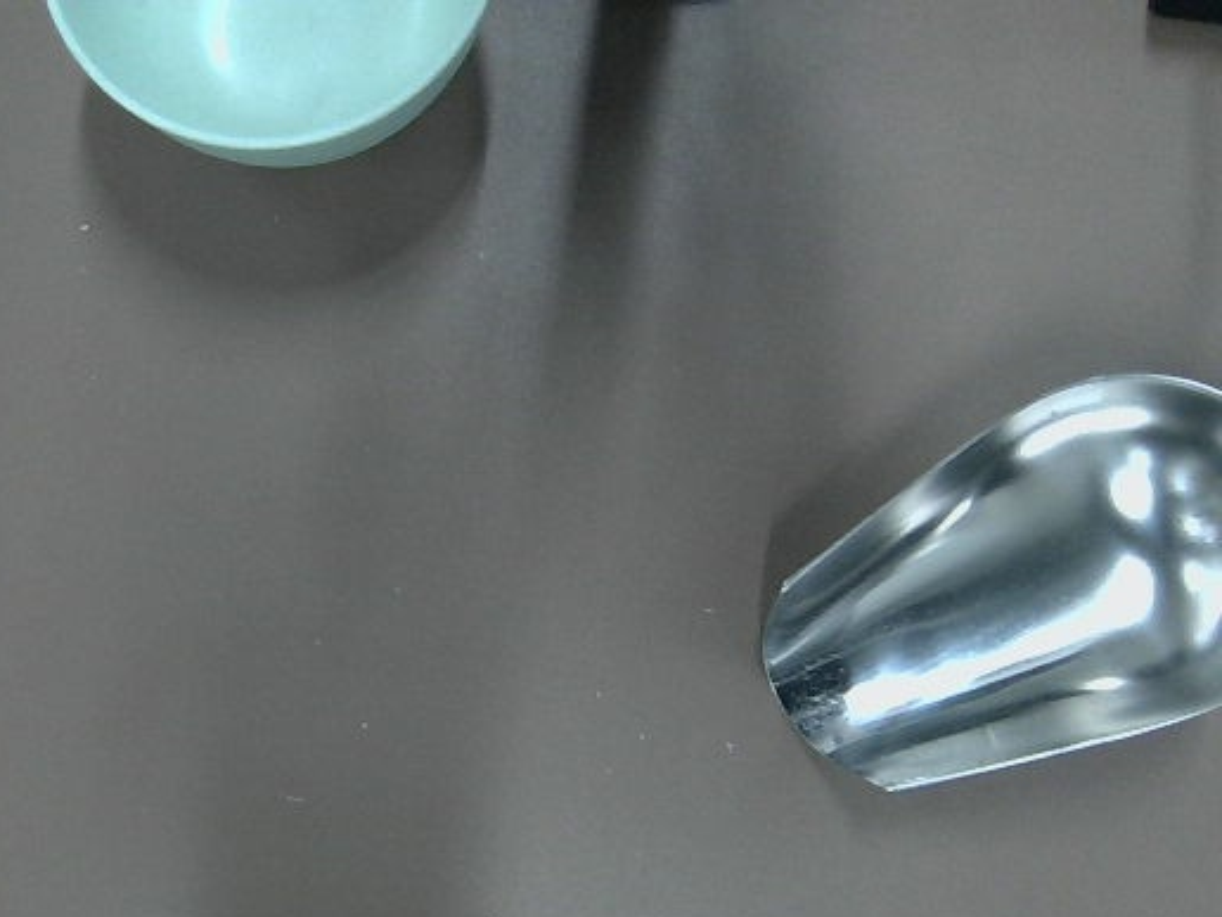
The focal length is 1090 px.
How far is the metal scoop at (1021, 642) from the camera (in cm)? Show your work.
True span ~ 9.2 cm
Edge pixels: (970, 443), (1051, 755)
Span in the image = sqrt((1051 - 970)**2 + (755 - 443)**2) = 322 px
Depth = focal length * true span / span in the image = 1090 * 9.2 / 322 = 31.1 cm
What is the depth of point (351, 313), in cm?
35.3
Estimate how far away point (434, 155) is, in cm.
35.3
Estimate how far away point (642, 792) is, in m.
0.340
